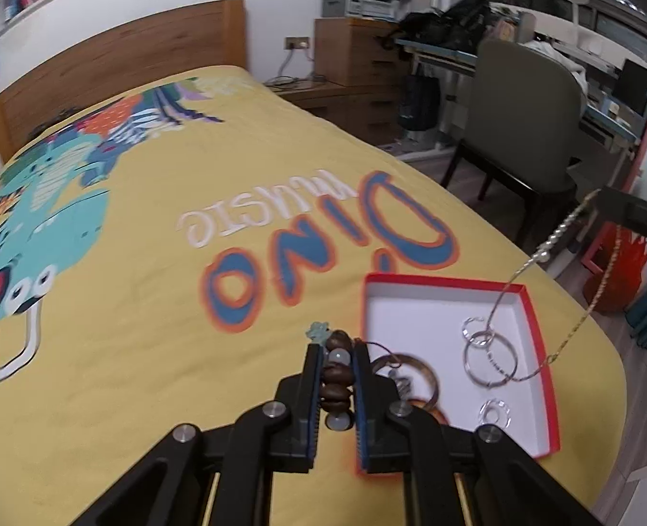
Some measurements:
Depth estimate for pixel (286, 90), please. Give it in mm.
1364 millimetres

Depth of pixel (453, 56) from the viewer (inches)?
36.4 inches

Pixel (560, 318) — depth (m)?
0.303 metres

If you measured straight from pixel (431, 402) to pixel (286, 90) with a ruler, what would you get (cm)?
157.1 centimetres

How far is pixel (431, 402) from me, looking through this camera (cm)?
23.5 centimetres

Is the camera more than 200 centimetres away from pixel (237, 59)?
no

